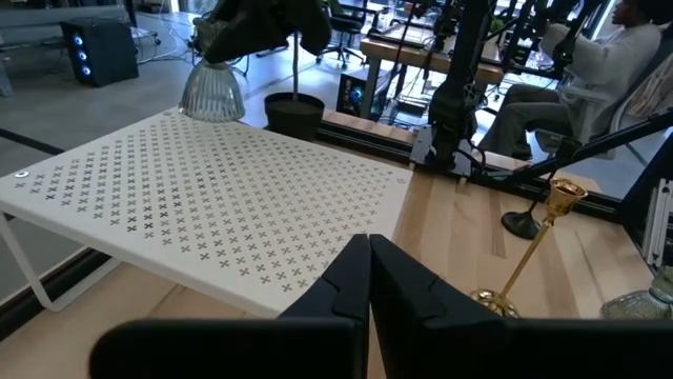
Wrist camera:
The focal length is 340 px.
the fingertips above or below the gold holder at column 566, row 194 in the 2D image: below
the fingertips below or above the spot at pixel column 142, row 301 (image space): above
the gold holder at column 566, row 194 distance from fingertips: 29.7 cm
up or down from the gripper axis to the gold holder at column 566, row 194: down
